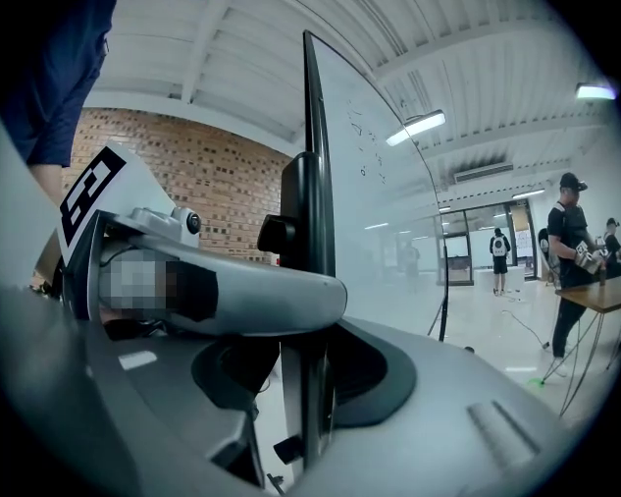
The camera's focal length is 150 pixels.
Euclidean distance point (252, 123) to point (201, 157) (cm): 71.4
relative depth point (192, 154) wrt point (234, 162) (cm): -23.8
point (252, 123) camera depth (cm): 120.2
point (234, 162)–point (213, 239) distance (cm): 68.6
